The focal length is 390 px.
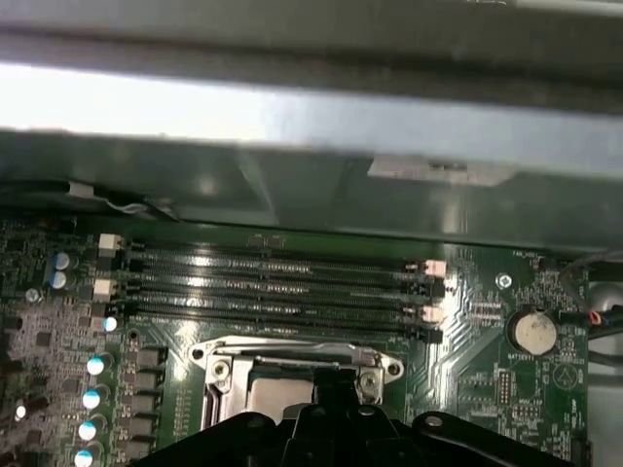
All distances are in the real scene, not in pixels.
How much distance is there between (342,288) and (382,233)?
0.033m

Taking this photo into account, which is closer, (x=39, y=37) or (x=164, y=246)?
(x=39, y=37)

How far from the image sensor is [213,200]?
0.154 metres

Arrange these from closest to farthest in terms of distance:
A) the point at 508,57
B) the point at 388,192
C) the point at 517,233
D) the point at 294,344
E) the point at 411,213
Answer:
1. the point at 508,57
2. the point at 388,192
3. the point at 411,213
4. the point at 517,233
5. the point at 294,344

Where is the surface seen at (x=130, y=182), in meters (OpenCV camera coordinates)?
(-0.063, -0.020, 0.137)

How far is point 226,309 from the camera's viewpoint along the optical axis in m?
0.185

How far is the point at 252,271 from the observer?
0.612ft

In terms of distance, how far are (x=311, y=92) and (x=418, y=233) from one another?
0.150 meters

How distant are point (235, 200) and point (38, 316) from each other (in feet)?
0.395

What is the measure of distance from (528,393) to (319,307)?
0.359 feet

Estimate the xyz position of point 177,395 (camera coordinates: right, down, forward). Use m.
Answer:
(-0.062, 0.075, 0.182)

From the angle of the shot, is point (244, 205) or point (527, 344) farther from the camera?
point (527, 344)

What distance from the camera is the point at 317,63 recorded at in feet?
0.141

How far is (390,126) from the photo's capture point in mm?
43

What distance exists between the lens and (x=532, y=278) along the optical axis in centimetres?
19.1

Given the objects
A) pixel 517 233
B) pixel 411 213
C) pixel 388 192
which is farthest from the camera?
pixel 517 233

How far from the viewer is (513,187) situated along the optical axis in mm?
94

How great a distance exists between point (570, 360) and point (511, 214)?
110 mm

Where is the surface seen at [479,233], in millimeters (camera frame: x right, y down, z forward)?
(75, -2, 169)

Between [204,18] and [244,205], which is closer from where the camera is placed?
[204,18]

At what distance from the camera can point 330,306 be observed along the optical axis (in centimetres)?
18.6

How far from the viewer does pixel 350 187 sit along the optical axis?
0.105m
